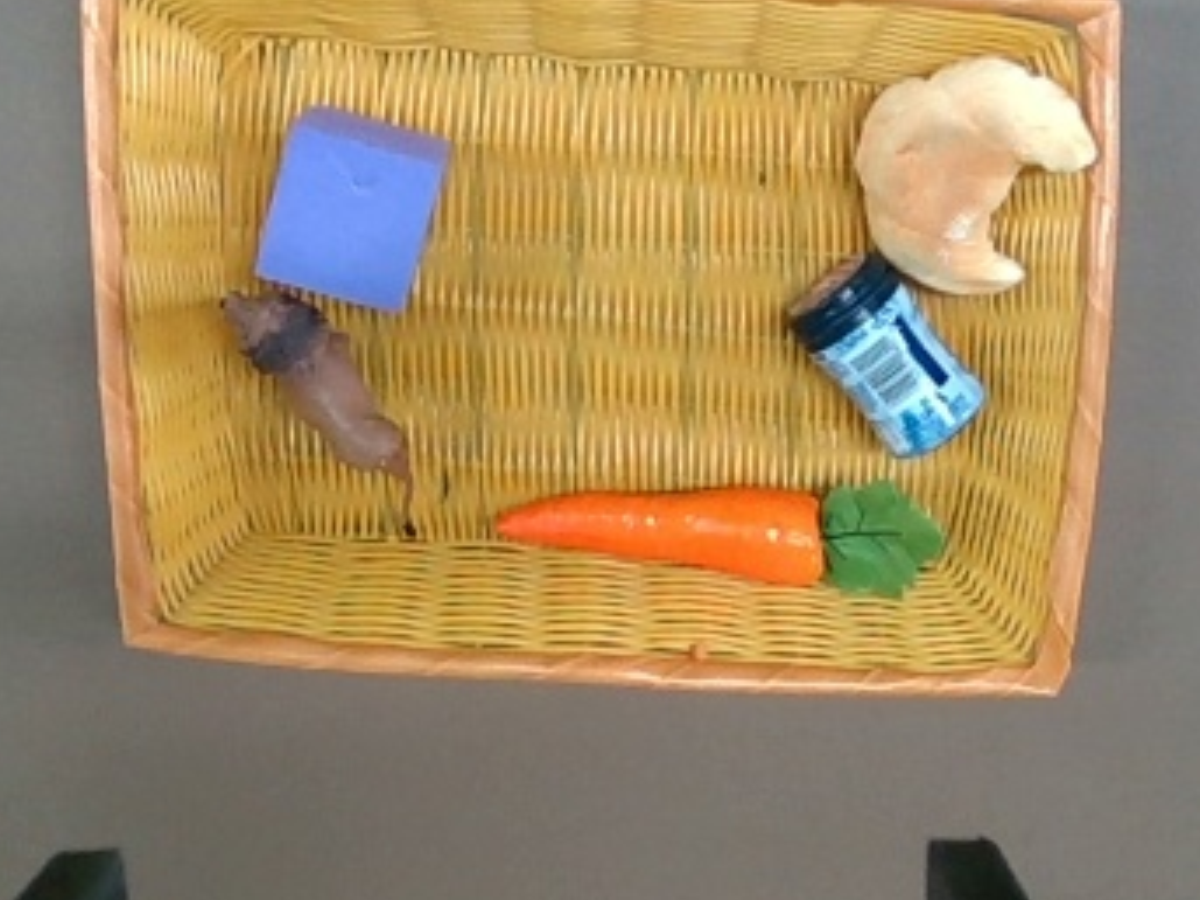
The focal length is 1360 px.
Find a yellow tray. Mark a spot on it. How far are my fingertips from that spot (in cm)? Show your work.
Where the fingertips would meet: pixel (534, 863), depth ≈ 16.4 cm
Yellow tray: pixel (652, 120), depth ≈ 57.5 cm
Ahead = object depth - fingertip depth = 57.5 - 16.4 = 41.1 cm
Right of the fingertips ≈ 2.3 cm
Down from the fingertips ≈ -16.5 cm
Straight-line distance = sqrt(ahead^2 + right^2 + down^2) = sqrt(41.1^2 + 2.3^2 + (-16.5)^2) = 44.3 cm
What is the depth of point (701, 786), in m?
0.633
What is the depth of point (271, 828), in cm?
63.6
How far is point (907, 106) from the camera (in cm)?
53.4
